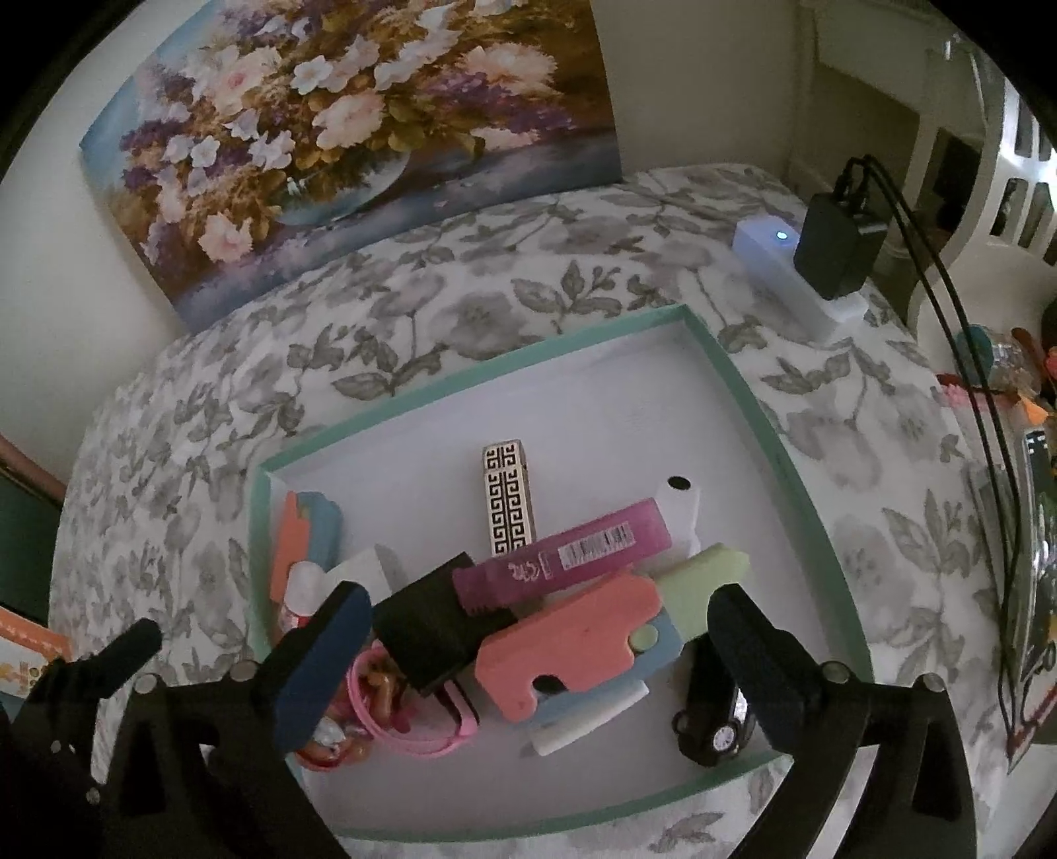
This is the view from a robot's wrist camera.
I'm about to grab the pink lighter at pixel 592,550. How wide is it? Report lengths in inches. 0.7 inches
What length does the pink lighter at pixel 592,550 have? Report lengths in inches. 3.1 inches
